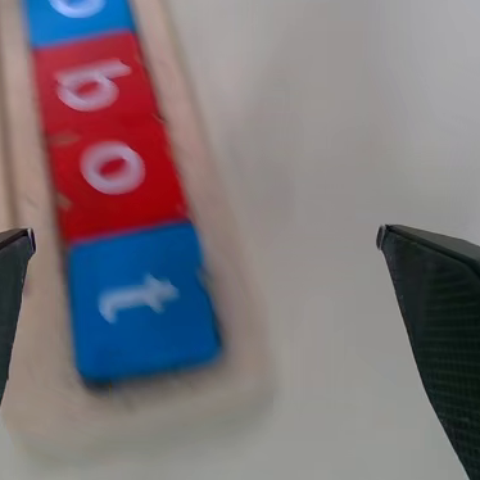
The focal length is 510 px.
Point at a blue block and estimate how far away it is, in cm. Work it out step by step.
Position in the image: (141, 302)
Endpoints: (124, 235), (152, 372)
Size in pixels = √((152 - 124)² + (372 - 235)²) = 140 px
Actual size ≈ 3.2 cm
Depth = focal length · actual size / size in pixels = 510 · 3.2 / 140 = 11.7 cm
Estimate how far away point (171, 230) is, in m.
0.12
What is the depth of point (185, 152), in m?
0.15
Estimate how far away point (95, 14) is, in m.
0.15
